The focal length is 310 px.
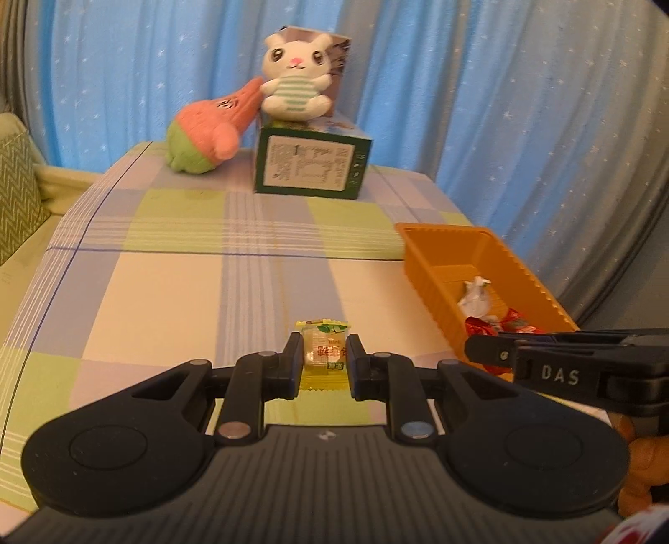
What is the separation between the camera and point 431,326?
386mm

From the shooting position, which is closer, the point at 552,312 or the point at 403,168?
the point at 552,312

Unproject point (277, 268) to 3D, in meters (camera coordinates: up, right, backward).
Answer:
(-0.005, -0.065, -0.410)

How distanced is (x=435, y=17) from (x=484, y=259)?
2.169ft

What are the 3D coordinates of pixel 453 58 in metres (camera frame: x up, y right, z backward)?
(0.522, 0.323, -0.621)

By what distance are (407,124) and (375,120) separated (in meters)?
0.096

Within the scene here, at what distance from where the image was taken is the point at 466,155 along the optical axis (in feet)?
2.872

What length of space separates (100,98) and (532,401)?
127.8cm

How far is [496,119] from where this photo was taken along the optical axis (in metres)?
0.766

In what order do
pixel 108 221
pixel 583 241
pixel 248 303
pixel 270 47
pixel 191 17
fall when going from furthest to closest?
1. pixel 583 241
2. pixel 191 17
3. pixel 270 47
4. pixel 108 221
5. pixel 248 303

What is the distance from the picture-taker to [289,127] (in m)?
0.490

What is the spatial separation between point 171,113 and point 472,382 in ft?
3.289

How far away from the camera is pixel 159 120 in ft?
2.658

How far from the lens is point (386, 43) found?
0.661 meters

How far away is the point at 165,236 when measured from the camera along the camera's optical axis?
406 millimetres

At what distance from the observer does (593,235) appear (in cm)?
84.1

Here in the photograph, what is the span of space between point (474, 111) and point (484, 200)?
0.287 metres

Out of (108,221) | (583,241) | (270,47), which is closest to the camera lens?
(108,221)

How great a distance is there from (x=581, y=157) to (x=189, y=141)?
1.168 meters

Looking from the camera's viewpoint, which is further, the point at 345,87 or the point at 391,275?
the point at 345,87

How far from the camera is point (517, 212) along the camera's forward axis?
962 millimetres

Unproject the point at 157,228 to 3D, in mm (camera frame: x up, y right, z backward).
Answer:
(53, -251, -414)

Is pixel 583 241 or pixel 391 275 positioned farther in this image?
pixel 583 241
